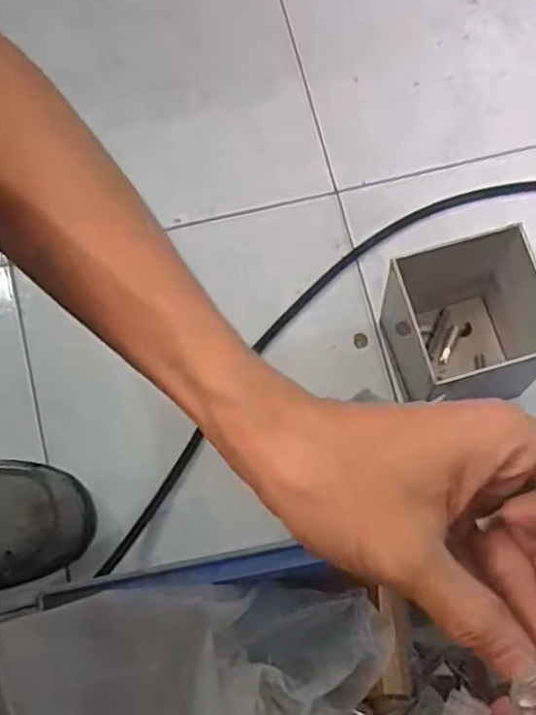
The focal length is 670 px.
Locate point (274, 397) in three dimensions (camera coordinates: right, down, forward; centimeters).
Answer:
(0.3, 1.6, 23.4)

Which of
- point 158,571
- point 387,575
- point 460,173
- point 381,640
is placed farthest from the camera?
point 460,173

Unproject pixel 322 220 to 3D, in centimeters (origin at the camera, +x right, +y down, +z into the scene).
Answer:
(5.5, -12.1, 65.4)

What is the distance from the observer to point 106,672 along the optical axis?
322 mm

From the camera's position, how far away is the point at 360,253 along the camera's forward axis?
2.065 ft

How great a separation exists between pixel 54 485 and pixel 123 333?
0.312 metres

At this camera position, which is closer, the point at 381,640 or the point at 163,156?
the point at 381,640

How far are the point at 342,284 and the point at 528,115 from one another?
25.1cm

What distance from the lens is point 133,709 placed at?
314mm

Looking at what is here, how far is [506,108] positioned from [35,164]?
537mm

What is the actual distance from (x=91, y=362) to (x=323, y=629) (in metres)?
0.375

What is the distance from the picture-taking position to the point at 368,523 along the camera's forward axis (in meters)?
0.208

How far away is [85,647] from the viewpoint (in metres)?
0.325

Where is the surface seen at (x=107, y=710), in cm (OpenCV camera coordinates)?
(-7.7, 17.2, 31.3)

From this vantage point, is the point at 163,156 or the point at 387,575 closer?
the point at 387,575

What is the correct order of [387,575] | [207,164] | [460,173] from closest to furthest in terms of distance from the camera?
[387,575], [460,173], [207,164]

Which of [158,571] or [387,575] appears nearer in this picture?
[387,575]

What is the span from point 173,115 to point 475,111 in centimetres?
29.3

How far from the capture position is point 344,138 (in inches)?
26.77

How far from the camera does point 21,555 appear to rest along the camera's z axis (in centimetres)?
52.1

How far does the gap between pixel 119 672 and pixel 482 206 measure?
0.519m

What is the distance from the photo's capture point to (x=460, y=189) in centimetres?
65.2

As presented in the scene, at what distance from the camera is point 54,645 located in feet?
1.060
